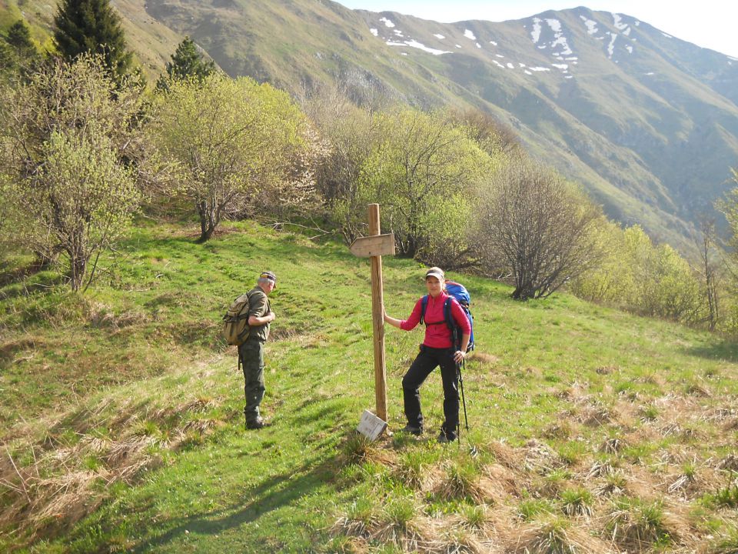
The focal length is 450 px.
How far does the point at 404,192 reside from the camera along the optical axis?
37.8 meters

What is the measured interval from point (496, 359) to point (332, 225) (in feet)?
107

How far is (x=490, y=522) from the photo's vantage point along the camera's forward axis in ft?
19.2

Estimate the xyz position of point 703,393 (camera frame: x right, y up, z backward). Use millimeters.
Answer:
(8849, -3086, -11852)

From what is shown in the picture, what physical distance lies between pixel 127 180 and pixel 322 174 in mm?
27735

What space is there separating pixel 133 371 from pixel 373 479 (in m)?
12.7

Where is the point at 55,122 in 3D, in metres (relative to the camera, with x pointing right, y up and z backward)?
(-15.48, 7.62, -22.11)

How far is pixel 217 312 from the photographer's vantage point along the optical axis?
20.3m

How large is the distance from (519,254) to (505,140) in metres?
43.3

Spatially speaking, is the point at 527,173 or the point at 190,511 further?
the point at 527,173

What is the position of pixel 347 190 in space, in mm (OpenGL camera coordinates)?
(-2047, 8374, -43312)

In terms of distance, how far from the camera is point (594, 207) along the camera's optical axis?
4831cm

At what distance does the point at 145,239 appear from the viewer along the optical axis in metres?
29.5

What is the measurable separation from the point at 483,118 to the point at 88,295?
62.7 meters

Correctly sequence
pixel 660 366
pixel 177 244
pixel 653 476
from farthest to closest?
pixel 177 244
pixel 660 366
pixel 653 476

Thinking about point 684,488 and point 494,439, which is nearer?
point 684,488

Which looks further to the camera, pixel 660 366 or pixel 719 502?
pixel 660 366

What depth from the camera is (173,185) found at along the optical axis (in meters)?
32.2

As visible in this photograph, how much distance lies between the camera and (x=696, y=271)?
4647 cm

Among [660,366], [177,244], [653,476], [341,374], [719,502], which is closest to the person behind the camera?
[719,502]

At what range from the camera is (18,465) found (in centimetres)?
1030

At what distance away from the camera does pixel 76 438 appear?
11.1m

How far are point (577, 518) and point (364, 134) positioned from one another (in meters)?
39.3
